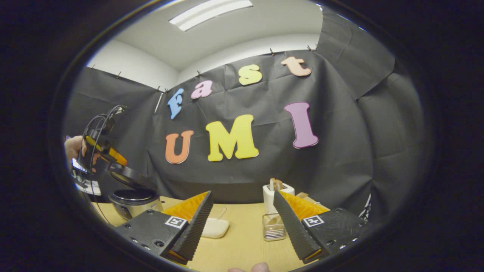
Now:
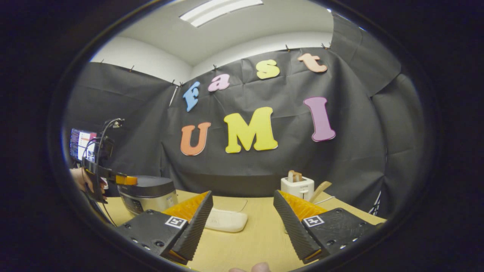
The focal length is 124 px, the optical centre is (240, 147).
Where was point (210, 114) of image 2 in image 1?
[193, 122]
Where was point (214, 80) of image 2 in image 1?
[197, 87]
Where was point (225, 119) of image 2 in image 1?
[207, 127]
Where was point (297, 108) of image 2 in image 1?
[278, 115]
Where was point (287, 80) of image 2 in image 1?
[270, 85]
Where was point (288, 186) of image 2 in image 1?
[268, 194]
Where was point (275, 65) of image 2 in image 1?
[258, 70]
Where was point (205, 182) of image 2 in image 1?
[190, 190]
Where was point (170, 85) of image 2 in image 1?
[155, 92]
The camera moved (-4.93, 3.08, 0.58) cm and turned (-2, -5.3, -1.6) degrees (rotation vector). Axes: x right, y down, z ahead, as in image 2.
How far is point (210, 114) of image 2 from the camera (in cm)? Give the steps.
In image 1: (193, 122)
Lens distortion: too large to triangulate
Depth by eye: about 103.8 cm
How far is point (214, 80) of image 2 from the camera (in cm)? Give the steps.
In image 1: (197, 87)
Lens distortion: too large to triangulate
Depth by eye: about 110.1 cm
